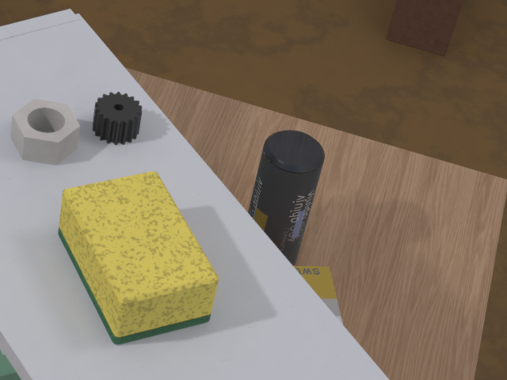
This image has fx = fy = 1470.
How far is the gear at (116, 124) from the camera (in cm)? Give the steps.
True size ~ 3.5 cm
Edges: (114, 144), (120, 94)
Size in pixels = sqrt((120 - 114)**2 + (144 - 94)**2) = 50 px
Distance = focal length * true size / size in pixels = 1470 * 3.5 / 50 = 102.9 cm
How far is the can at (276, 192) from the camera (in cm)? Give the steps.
True size ~ 5.2 cm
Edges: (253, 186), (312, 202)
Size in pixels = sqrt((312 - 253)**2 + (202 - 186)**2) = 61 px
Distance = focal length * true size / size in pixels = 1470 * 5.2 / 61 = 125.3 cm
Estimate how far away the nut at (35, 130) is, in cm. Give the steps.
True size ~ 4.4 cm
Edges: (11, 126), (78, 137)
Size in pixels = sqrt((78 - 11)**2 + (137 - 126)**2) = 68 px
Distance = focal length * true size / size in pixels = 1470 * 4.4 / 68 = 95.1 cm
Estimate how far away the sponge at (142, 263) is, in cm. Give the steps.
True size ~ 10.2 cm
Edges: (101, 181), (175, 329)
Size in pixels = sqrt((175 - 101)**2 + (329 - 181)**2) = 165 px
Distance = focal length * true size / size in pixels = 1470 * 10.2 / 165 = 90.9 cm
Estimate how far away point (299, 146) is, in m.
1.25
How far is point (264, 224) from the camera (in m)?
1.28
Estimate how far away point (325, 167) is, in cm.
144.0
